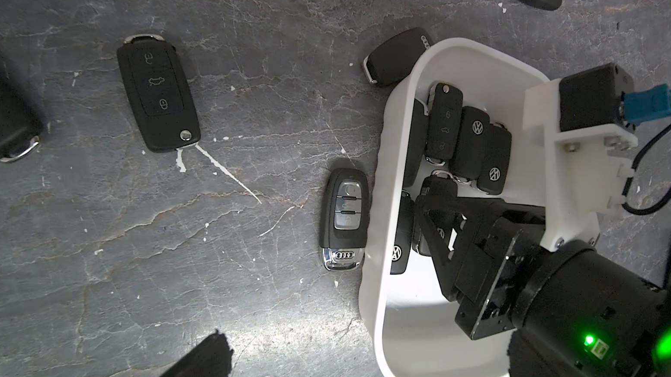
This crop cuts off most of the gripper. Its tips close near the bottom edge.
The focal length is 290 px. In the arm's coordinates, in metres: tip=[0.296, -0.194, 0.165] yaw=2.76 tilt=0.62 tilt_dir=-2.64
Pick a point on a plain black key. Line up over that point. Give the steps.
Plain black key: pixel (466, 161)
Where the gripper would land: (292, 254)
Offset right in the picture: about 0.157 m
Offset up in the picture: about 0.071 m
Picture right, in the arm's axes = (cos(yaw), sin(yaw)) = (cos(2.76), sin(2.76)) = (-0.928, 0.372)
Picture up, in the arm's axes = (-sin(yaw), cos(yaw)) = (-0.372, -0.928)
Move = offset right * picture right + offset up * picture up = 0.157 * (-0.928, 0.372) + 0.071 * (-0.372, -0.928) = (-0.172, -0.007) m
Target = tip + move = (0.296, -0.194) + (-0.172, -0.007) = (0.124, -0.201) m
Distance to move = sqrt((-0.172)^2 + (-0.007)^2) = 0.172 m
Lined up already (within 0.02 m)? 0.172 >= 0.02, so no
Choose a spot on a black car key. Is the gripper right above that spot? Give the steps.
Black car key: pixel (155, 81)
Where the gripper would land: (292, 254)
Offset right in the picture: about -0.086 m
Offset up in the picture: about 0.113 m
Picture right, in the arm's axes = (cos(yaw), sin(yaw)) = (cos(2.76), sin(2.76)) = (-0.928, 0.372)
Picture up, in the arm's axes = (-sin(yaw), cos(yaw)) = (-0.372, -0.928)
Move = offset right * picture right + offset up * picture up = -0.086 * (-0.928, 0.372) + 0.113 * (-0.372, -0.928) = (0.038, -0.137) m
Target = tip + move = (0.296, -0.194) + (0.038, -0.137) = (0.334, -0.331) m
Distance to move = sqrt(0.038^2 + (-0.137)^2) = 0.142 m
Lined up (within 0.02 m)? 0.142 >= 0.02, so no
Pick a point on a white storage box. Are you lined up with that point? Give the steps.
White storage box: pixel (428, 358)
Where the gripper would land: (292, 254)
Offset right in the picture: about 0.105 m
Offset up in the picture: about -0.085 m
Picture right, in the arm's axes = (cos(yaw), sin(yaw)) = (cos(2.76), sin(2.76)) = (-0.928, 0.372)
Picture up, in the arm's axes = (-sin(yaw), cos(yaw)) = (-0.372, -0.928)
Move = offset right * picture right + offset up * picture up = 0.105 * (-0.928, 0.372) + (-0.085) * (-0.372, -0.928) = (-0.066, 0.118) m
Target = tip + move = (0.296, -0.194) + (-0.066, 0.118) = (0.230, -0.076) m
Distance to move = sqrt((-0.066)^2 + 0.118^2) = 0.135 m
Lined up (within 0.02 m)? 0.135 >= 0.02, so no
